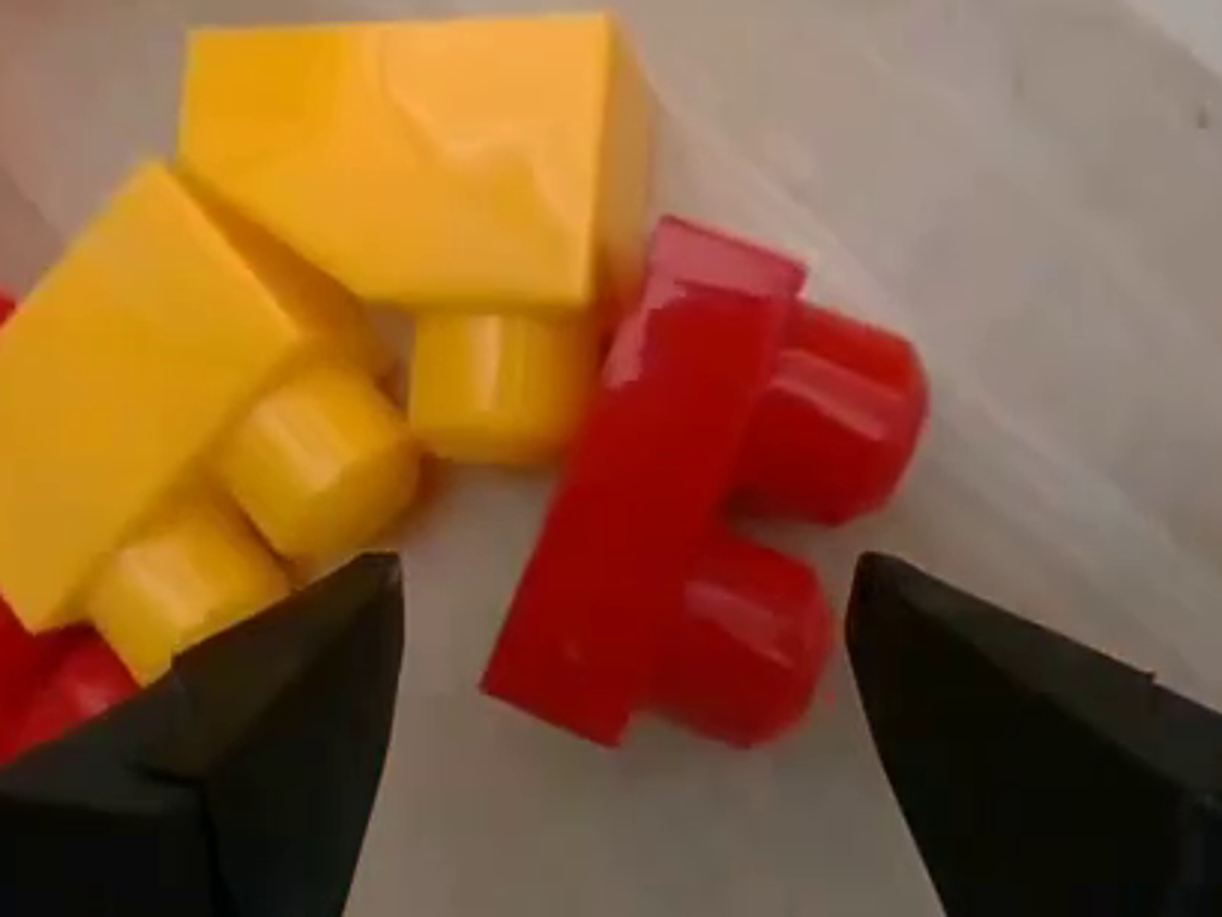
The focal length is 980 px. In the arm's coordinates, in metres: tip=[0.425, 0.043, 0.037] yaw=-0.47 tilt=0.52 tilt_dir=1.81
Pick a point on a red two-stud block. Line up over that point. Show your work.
Red two-stud block: pixel (708, 519)
Where the gripper would land: (667, 575)
Gap right in the picture ≈ 0.005 m
Gap up in the picture ≈ 0.007 m
Picture right, in the arm's axes = (cos(yaw), sin(yaw)) = (cos(-0.47), sin(-0.47)) = (0.892, -0.453)
Picture up, in the arm's axes = (-sin(yaw), cos(yaw)) = (0.453, 0.892)
Move = gap right × picture right + gap up × picture up = 0.005 × (0.892, -0.453) + 0.007 × (0.453, 0.892) = (0.008, 0.004) m
Target = tip + move = (0.425, 0.043) + (0.008, 0.004) = (0.433, 0.047) m
Distance to move = √(0.008² + 0.004²) = 0.009 m
Lined up already (within 0.02 m)? 0.009 < 0.02, so yes
